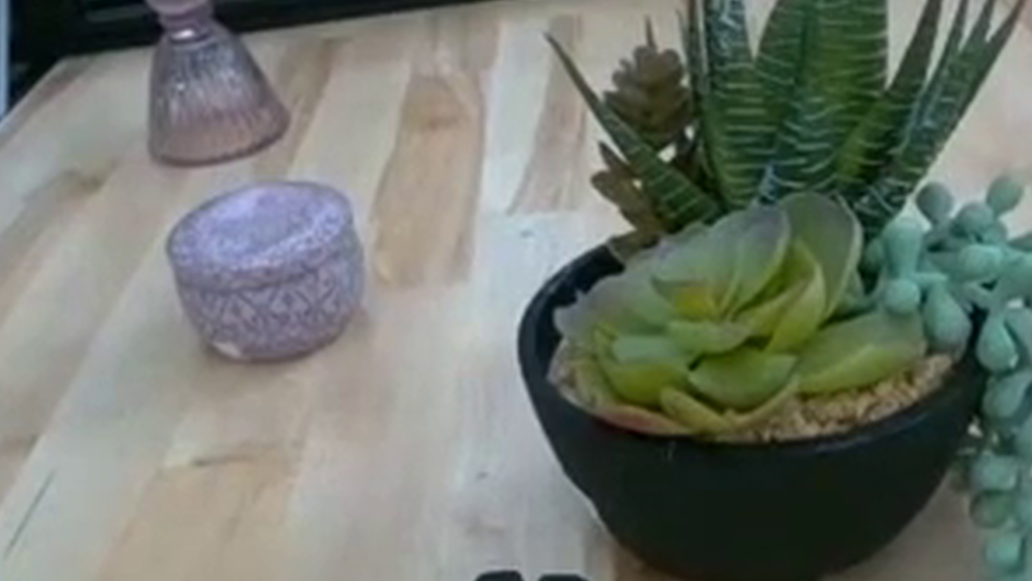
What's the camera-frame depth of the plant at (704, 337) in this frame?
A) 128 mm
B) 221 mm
B)
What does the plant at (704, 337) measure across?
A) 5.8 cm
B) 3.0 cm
A)
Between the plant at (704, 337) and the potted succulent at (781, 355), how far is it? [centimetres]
1.5 cm
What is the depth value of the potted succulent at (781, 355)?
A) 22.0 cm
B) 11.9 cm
A)
